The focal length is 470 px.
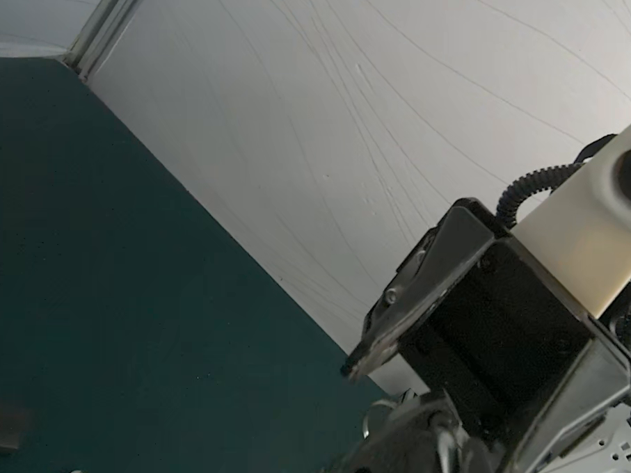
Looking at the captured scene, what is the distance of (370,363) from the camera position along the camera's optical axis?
0.183 metres

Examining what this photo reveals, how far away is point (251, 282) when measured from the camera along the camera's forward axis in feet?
2.431

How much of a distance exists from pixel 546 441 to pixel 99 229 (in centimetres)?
59.2

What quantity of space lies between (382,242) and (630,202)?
1.997 feet

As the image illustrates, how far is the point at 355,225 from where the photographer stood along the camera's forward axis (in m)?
0.764

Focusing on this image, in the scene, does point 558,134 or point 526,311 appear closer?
point 526,311

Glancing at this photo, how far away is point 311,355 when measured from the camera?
715mm

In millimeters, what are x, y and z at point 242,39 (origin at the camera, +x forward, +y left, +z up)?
(750, 103, 280)

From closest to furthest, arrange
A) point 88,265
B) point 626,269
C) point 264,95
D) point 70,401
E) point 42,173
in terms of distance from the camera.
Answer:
point 626,269 < point 70,401 < point 88,265 < point 42,173 < point 264,95

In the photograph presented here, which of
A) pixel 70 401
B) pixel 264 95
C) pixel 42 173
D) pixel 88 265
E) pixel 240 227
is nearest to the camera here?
pixel 70 401

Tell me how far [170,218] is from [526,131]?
0.513 meters

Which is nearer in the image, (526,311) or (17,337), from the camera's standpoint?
(526,311)

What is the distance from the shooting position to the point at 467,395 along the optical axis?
192mm

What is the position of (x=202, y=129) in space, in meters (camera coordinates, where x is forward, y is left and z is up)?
(0.820, 0.171, 0.164)

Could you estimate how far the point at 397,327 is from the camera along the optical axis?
0.171m

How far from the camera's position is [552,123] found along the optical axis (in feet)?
1.971

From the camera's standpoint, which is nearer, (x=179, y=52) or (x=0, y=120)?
(x=0, y=120)

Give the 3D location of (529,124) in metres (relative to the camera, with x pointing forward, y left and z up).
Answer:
(0.615, -0.304, 0.150)

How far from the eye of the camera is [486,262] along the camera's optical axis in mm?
182

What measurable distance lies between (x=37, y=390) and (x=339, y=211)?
1.382 ft

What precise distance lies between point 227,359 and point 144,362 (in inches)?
3.81

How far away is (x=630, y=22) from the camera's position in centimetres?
52.7

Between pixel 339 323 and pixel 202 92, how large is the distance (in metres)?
0.413
